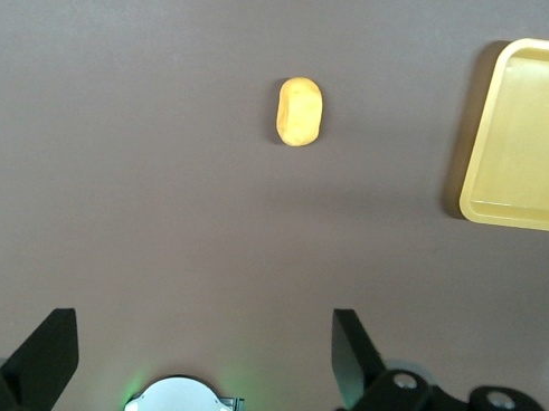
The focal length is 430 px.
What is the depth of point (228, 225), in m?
0.66
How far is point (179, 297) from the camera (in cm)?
69.6
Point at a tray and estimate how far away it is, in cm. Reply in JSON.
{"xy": [530, 137], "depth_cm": 62.2}
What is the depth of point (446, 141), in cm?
62.5
